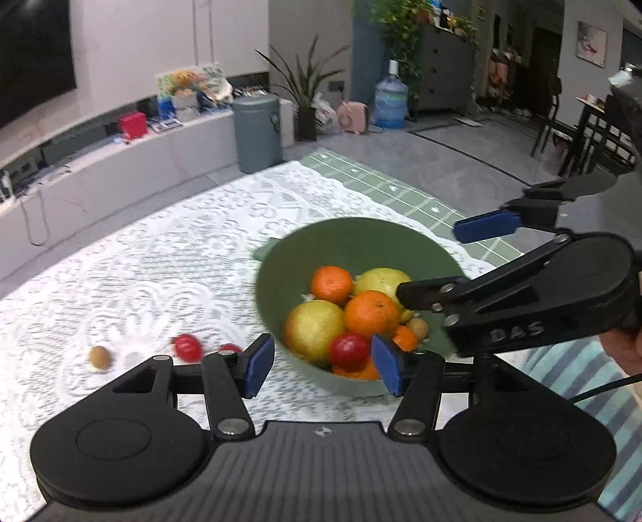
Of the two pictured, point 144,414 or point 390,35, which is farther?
point 390,35

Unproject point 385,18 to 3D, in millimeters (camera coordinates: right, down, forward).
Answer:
(514, -2033, 1768)

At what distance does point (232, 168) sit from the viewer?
5.181 ft

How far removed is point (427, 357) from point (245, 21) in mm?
2026

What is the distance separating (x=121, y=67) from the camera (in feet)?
3.401

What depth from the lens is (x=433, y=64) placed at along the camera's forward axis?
7.074 feet

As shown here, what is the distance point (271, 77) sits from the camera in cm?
168.8

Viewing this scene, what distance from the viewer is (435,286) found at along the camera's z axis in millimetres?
157

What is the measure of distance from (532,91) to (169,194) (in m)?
5.467

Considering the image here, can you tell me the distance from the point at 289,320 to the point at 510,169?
225.3 cm

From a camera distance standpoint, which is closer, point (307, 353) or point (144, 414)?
point (144, 414)

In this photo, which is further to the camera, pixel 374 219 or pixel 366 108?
pixel 366 108

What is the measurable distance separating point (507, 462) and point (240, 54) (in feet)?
6.667

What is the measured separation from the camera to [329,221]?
0.324m

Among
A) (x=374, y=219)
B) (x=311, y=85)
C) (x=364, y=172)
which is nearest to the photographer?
(x=374, y=219)

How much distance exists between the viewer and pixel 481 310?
0.107m

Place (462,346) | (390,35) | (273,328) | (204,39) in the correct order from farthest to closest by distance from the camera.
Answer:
(390,35) → (204,39) → (273,328) → (462,346)

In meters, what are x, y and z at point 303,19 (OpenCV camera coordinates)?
(-0.126, -1.696, 1.518)

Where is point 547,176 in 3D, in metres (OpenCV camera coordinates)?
(1.824, -0.747, 1.834)

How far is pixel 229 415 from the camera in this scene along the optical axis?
64 mm

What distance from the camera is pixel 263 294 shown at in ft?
0.852

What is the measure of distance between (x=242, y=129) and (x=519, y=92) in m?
4.866

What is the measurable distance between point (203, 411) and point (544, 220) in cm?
31.0
